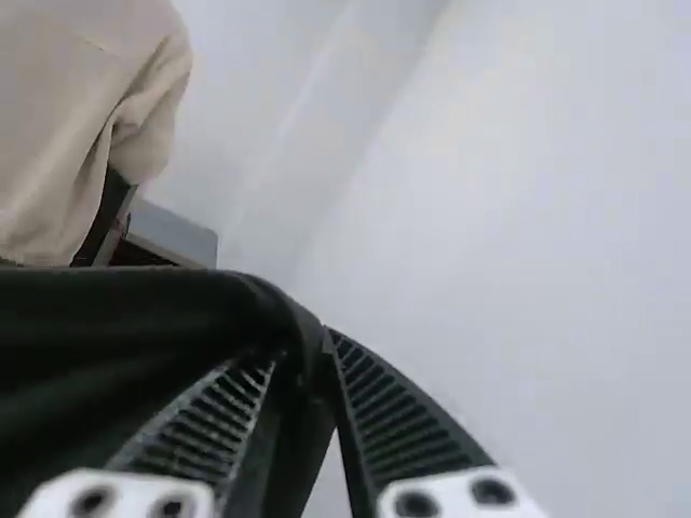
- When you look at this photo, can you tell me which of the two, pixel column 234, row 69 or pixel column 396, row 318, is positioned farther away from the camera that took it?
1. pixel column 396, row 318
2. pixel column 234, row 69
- 2. pixel column 234, row 69
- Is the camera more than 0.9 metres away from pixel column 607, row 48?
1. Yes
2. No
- 2. No
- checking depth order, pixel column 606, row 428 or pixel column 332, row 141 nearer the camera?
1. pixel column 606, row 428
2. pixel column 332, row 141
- 1. pixel column 606, row 428
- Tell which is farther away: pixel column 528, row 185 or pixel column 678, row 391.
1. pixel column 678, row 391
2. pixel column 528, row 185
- 2. pixel column 528, row 185
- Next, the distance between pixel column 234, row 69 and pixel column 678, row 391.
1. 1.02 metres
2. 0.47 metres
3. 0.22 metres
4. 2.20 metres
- 1. 1.02 metres
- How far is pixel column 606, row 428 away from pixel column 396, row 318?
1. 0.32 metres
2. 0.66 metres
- 1. 0.32 metres
